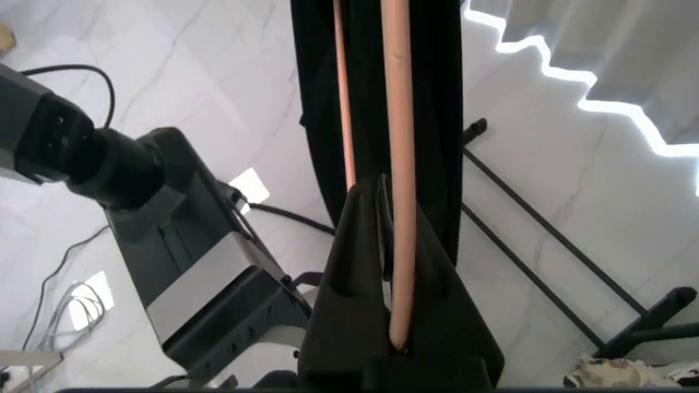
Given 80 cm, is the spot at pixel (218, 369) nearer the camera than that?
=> yes
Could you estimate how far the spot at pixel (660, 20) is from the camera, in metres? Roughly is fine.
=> 0.86 m
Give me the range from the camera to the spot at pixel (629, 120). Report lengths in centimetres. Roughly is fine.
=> 109 cm
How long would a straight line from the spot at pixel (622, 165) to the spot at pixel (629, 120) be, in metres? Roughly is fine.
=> 0.15 m
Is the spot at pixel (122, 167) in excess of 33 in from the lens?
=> no
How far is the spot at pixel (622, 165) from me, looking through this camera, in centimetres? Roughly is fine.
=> 106 cm
